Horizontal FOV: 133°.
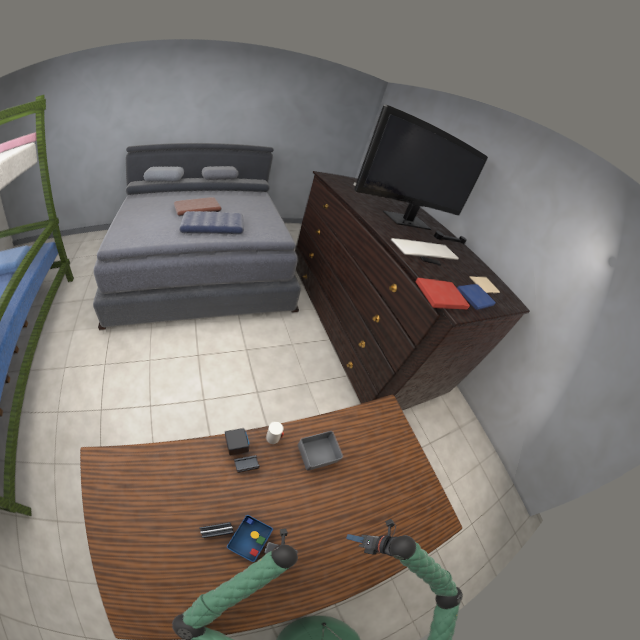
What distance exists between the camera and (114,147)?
7.938 feet

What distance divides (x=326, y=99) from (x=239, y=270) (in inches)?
114.25

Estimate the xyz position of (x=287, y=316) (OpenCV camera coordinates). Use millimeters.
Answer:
(-344, -37, 2894)

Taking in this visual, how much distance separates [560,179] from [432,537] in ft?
8.87

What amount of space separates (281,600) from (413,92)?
4.82 m

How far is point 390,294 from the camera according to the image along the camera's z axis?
184.0 centimetres

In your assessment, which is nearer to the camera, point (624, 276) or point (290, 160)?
point (624, 276)

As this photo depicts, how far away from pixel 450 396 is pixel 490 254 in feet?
5.06

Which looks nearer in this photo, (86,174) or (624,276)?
(624,276)

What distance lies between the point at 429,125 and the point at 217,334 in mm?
2572

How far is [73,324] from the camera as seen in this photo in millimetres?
2006

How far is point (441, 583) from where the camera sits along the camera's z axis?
2.014 feet

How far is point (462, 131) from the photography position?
7.311ft

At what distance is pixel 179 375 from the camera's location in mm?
2075

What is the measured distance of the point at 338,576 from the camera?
2.547 feet

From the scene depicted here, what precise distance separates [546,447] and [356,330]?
216.6cm

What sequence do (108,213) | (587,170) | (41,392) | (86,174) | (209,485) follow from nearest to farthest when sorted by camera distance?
(209,485) < (587,170) < (41,392) < (86,174) < (108,213)

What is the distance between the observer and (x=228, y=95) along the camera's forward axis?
8.489 ft

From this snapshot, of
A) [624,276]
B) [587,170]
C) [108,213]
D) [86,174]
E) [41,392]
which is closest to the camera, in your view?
[624,276]

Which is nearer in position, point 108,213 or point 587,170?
point 587,170

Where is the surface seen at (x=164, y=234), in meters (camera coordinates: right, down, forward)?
(-1.380, -0.759, 2.093)

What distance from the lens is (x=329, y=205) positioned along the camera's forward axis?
2491mm

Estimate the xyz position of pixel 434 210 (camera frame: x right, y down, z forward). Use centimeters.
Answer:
(134.0, -128.1, 285.4)
